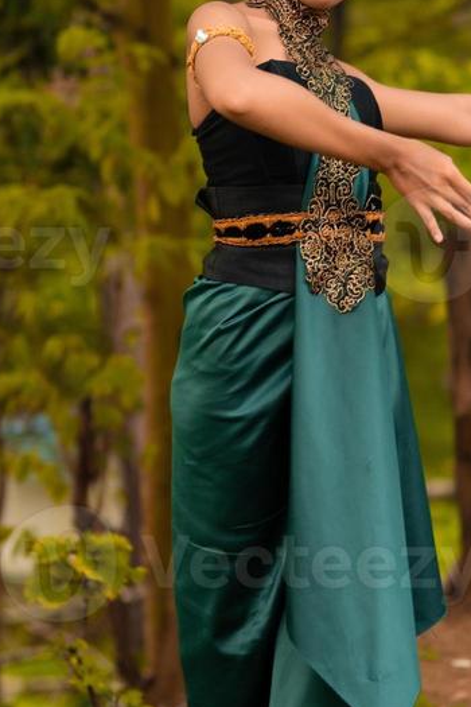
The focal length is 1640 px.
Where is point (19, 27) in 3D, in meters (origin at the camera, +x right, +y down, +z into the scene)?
(-0.85, -1.28, 6.44)

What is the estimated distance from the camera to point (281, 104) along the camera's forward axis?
2674mm

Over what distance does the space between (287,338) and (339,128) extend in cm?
55

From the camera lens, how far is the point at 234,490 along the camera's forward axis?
310 centimetres

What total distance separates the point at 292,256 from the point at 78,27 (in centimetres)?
269

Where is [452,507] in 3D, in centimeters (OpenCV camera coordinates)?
(178, 125, 1340)

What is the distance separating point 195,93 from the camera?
3.14 m

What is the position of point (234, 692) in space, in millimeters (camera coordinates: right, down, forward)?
(0, 652, 3196)

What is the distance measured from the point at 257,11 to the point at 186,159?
2.27 meters

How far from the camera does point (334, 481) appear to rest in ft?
9.65

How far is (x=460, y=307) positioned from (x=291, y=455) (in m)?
3.69

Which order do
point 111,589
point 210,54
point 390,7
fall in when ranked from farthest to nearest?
point 390,7 > point 111,589 > point 210,54

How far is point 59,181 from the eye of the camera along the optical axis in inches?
238

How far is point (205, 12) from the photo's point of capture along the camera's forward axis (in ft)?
9.88

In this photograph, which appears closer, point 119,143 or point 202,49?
point 202,49

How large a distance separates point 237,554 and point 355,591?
11.0 inches

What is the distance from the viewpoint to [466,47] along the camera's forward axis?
39.5 feet

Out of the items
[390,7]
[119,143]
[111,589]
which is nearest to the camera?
[111,589]

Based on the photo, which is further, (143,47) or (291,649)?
(143,47)

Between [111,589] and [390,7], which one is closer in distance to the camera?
[111,589]

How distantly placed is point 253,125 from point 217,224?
1.48 feet

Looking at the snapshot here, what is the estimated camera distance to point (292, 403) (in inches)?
118

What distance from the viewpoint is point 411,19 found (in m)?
9.93
